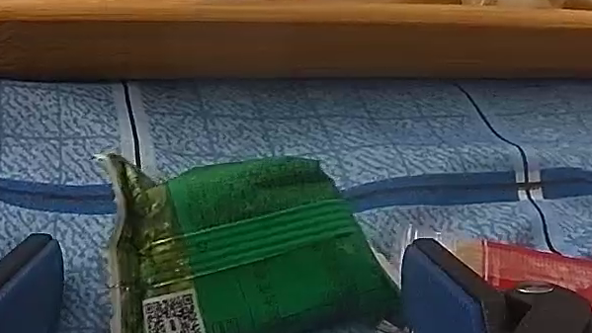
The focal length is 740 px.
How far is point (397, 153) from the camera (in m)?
0.198
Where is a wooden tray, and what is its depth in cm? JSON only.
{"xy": [47, 18], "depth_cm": 19.5}
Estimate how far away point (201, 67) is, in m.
0.212
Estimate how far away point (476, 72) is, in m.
0.230
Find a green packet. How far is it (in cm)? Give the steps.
Location: (223, 254)
Edges: (109, 266), (372, 254)
Apparent size = √((372 - 109)² + (266 - 254)²) = 263 px
True size ≈ 5.5 cm
Depth = focal length × true size / apparent size = 740 × 5.5 / 263 = 15.5 cm
